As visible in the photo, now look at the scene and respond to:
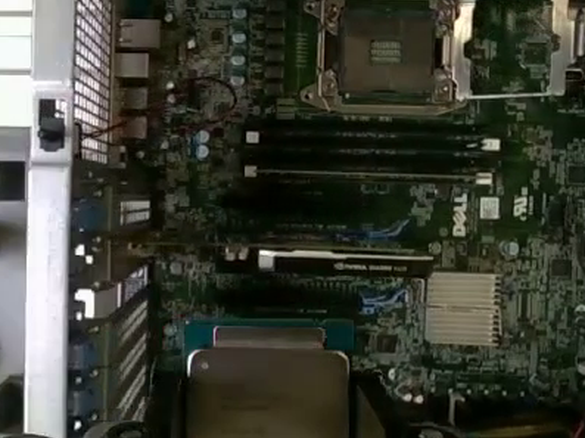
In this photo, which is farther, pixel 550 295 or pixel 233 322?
pixel 550 295

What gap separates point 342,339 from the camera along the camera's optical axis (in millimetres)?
164

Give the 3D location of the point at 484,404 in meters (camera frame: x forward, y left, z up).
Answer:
(0.381, -0.119, -0.117)

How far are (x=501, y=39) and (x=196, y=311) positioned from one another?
0.257m

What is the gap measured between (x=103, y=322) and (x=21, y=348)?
0.161m

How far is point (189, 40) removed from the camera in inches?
14.20

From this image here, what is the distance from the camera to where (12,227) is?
0.374m

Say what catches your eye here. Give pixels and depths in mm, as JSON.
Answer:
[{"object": "cpu", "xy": [264, 418], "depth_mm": 155}]

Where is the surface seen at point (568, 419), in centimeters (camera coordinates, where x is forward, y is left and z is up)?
(35.9, -15.9, -11.7)

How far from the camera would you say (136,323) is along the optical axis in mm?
324

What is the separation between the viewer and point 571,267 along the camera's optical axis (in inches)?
15.22

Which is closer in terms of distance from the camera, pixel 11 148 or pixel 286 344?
pixel 286 344

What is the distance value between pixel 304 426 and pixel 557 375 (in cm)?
28.7

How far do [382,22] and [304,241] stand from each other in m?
0.144

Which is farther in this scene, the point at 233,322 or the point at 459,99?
the point at 459,99

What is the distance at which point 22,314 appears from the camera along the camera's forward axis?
0.378 metres

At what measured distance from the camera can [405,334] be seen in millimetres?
380

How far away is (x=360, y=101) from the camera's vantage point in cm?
37.0
